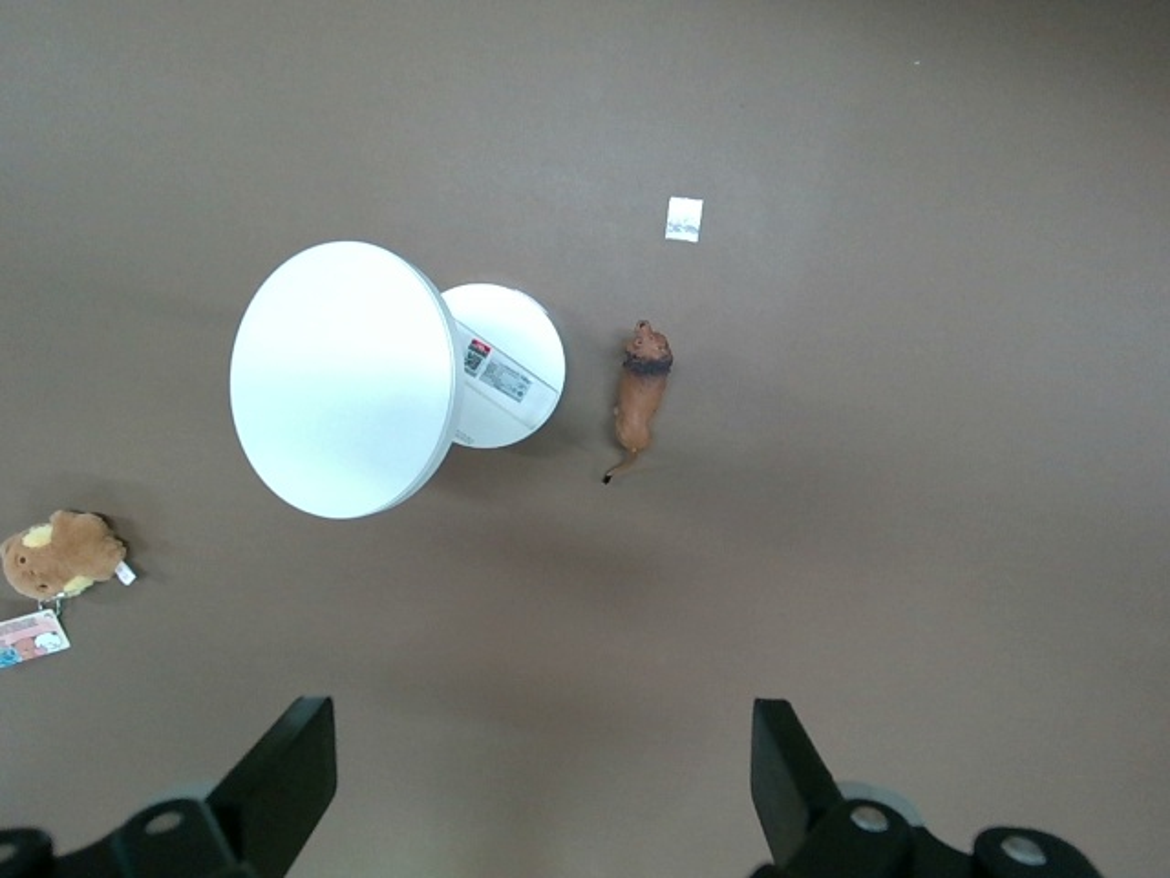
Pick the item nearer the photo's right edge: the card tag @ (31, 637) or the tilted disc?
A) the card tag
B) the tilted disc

B

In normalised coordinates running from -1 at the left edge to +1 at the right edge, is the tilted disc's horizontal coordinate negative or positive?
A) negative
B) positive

A

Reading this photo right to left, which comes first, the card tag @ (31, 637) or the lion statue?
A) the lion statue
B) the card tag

A

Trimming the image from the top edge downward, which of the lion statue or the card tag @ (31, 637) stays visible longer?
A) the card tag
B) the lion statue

A

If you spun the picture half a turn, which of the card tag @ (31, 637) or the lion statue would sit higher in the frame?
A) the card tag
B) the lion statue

A

